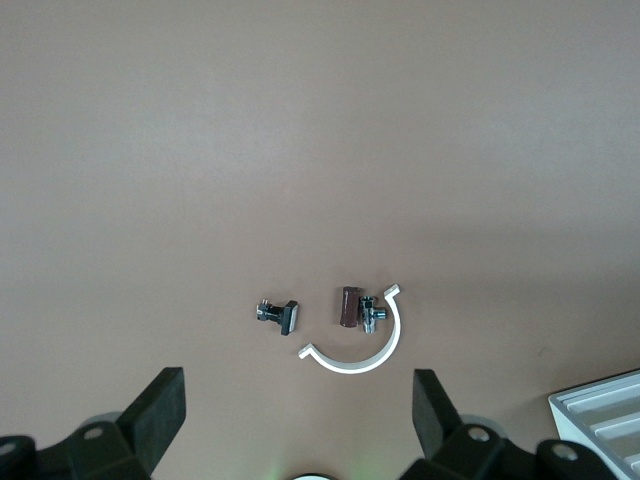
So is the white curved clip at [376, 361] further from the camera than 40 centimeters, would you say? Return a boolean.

true

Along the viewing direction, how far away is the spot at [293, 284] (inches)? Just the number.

25.2

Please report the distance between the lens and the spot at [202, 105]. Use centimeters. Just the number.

59.9

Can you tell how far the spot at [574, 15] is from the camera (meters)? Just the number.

0.559

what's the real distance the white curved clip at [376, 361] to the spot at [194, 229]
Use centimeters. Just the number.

36.9

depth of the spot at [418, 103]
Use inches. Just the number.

23.1

